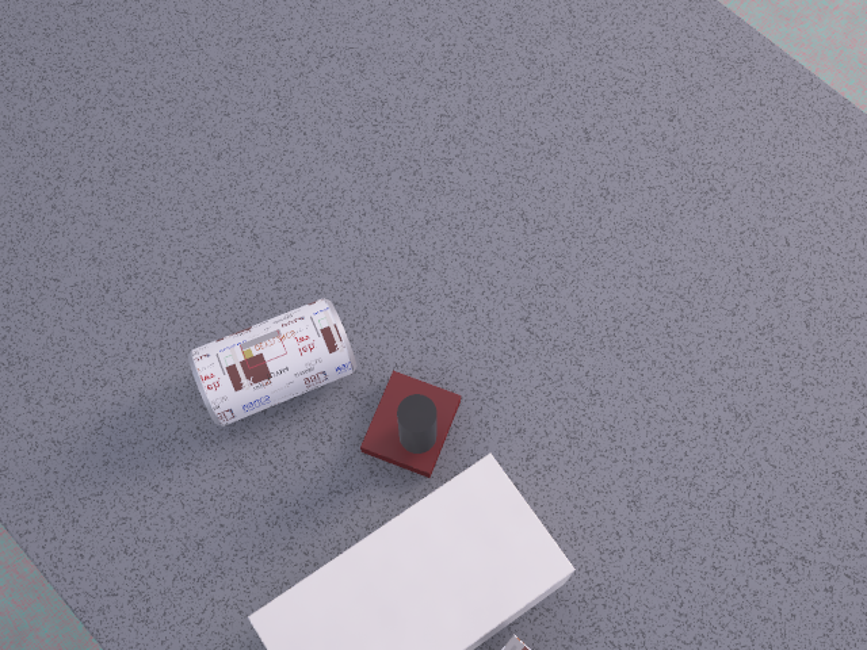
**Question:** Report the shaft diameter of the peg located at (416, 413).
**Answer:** Roughly 30 mm.

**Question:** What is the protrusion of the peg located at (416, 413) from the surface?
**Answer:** Roughly 61 mm.

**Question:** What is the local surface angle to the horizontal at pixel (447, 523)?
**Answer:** Roughly 0 deg.

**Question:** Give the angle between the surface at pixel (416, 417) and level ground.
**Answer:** Roughly 0 deg.

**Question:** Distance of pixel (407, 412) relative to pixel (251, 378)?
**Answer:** Roughly 127 mm.

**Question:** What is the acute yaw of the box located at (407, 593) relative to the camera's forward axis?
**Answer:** Roughly 55 deg.

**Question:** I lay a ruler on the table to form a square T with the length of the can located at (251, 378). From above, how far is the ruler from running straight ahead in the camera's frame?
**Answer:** Roughly 24 deg.

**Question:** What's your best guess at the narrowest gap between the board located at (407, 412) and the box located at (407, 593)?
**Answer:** Roughly 24 mm.

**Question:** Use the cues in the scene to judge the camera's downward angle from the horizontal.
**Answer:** Roughly 68 deg.

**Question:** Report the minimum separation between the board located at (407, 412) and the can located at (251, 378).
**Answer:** Roughly 29 mm.

